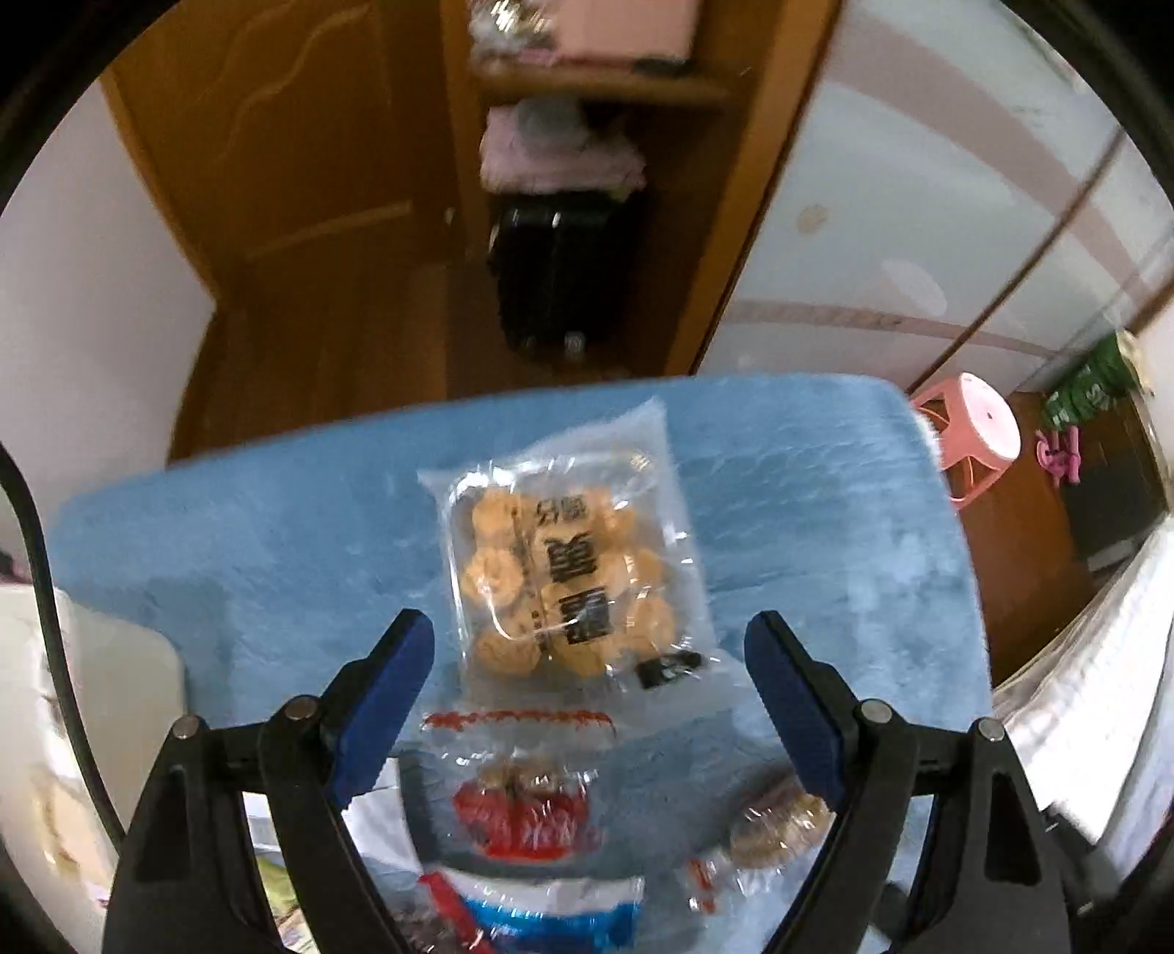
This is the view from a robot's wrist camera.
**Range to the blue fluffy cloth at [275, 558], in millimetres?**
179mm

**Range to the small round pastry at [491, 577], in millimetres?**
150mm

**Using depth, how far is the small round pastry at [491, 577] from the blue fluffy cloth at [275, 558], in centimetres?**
12.0cm

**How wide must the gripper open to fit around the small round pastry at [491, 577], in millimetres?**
20mm

